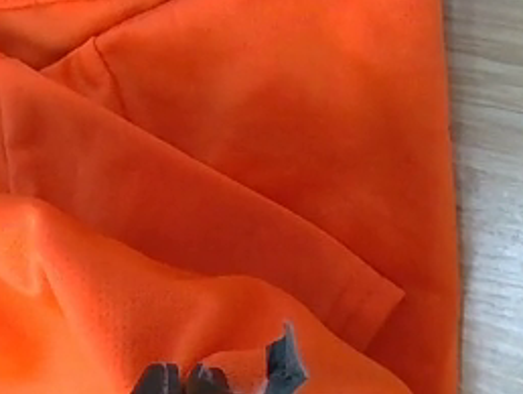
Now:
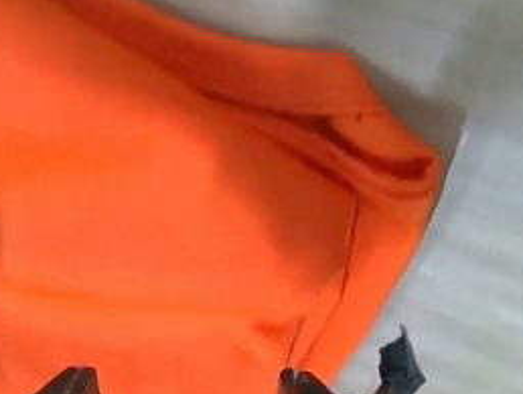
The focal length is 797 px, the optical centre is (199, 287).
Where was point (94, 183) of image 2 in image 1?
out of view
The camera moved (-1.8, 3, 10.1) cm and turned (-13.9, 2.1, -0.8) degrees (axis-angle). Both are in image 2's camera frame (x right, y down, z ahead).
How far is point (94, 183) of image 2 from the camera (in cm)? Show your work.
In image 1: out of view, so can't triangulate
Estimated depth ≈ 20.3 cm
